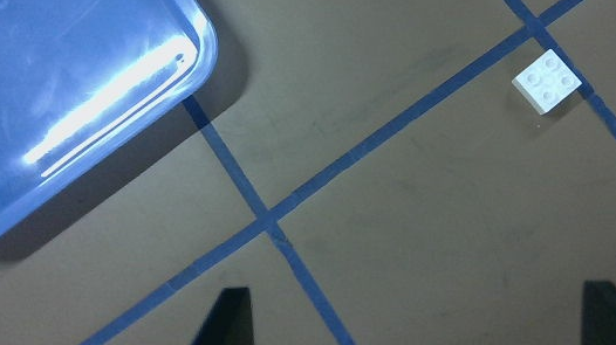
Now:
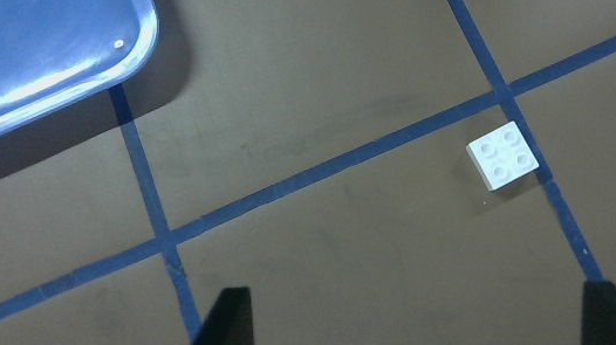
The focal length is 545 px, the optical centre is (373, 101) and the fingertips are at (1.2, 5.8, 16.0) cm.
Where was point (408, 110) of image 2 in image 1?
[452, 60]
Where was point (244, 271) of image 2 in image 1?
[341, 231]
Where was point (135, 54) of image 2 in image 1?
[203, 62]
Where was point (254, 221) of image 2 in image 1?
[340, 186]
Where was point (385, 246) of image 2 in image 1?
[460, 182]
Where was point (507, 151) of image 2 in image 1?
[551, 76]
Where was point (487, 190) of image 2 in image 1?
[538, 115]
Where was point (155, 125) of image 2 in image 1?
[231, 122]
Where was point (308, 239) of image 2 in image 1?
[391, 191]
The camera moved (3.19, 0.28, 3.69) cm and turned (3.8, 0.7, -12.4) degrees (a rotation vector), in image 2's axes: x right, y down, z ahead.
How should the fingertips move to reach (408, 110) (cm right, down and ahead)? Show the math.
Match in image 1: (452, 60)
Lens distortion: small
Corrected for the turn = (452, 60) rotated by (-3.8, -0.7, 12.4) degrees = (448, 113)
Disparity in x = 448 - 408 = 40 px
Pixels from centre = 448 - 373 = 75 px
Depth = (focal length * move right - pixels from centre * move ahead) / disparity = (545 * 3.19 - 75 * 3.69) / 40 = (1738.55 - 276.75) / 40 = 1461.8 / 40 = 36.5 cm
Right of the camera = (x - centre x) * depth / focal length = (408 - 373) * 36.5 / 545 = 2.3 cm
Down from the camera = (y - centre y) * depth / focal length = (110 - 101) * 36.5 / 545 = 0.6 cm
Offset = (right, down, depth) - fingertips = (2.3, 0.6, 36.5) - (1.2, 5.8, 16.0) = (1.1, -5.2, 20.5) cm
Between the fingers? no
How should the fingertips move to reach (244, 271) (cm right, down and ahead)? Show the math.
Match in image 1: (341, 231)
Lens distortion: small
Corrected for the turn = (341, 231) rotated by (-3.8, -0.7, 12.4) degrees = (302, 259)
Disparity in x = 302 - 244 = 58 px
Pixels from centre = 302 - 373 = -71 px
Depth = (focal length * move right - pixels from centre * move ahead) / disparity = (545 * 3.19 - (-71) * 3.69) / 58 = (1738.55 - (-261.99)) / 58 = 2000.54 / 58 = 34.5 cm
Right of the camera = (x - centre x) * depth / focal length = (244 - 373) * 34.5 / 545 = -8.2 cm
Down from the camera = (y - centre y) * depth / focal length = (271 - 101) * 34.5 / 545 = 10.8 cm
Offset = (right, down, depth) - fingertips = (-8.2, 10.8, 34.5) - (1.2, 5.8, 16.0) = (-9.4, 5.0, 18.5) cm
Between the fingers? no
